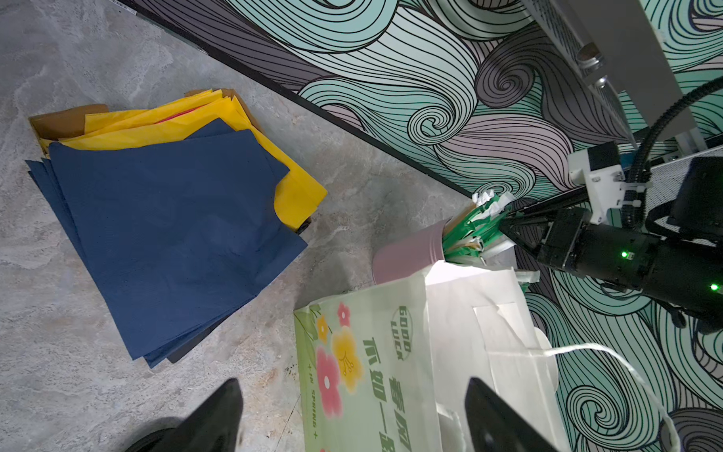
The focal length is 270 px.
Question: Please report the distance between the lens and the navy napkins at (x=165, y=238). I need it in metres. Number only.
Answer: 0.259

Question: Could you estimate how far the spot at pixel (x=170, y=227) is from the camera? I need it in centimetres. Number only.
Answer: 26.7

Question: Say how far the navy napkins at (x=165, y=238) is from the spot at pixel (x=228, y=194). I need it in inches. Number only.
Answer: 3.4

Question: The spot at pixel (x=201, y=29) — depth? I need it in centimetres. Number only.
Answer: 43.8

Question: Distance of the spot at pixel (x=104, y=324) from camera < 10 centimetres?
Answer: no

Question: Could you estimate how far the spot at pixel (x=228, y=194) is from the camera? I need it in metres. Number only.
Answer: 0.324

